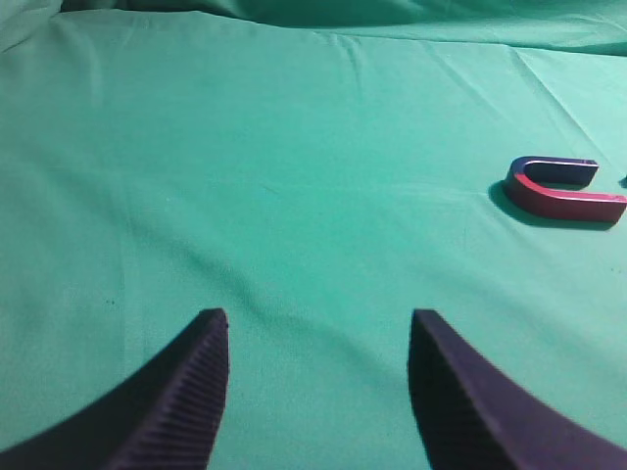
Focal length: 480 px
The camera sees the spot at (29, 219) at a depth of 29.1 centimetres.
The spot at (229, 184) sits 33.6 centimetres from the camera.
Of the spot at (24, 198) and the spot at (308, 72), the more remote from the camera is the spot at (308, 72).
Measured from the camera, the farther of the spot at (66, 110) and the spot at (465, 287) is the spot at (66, 110).
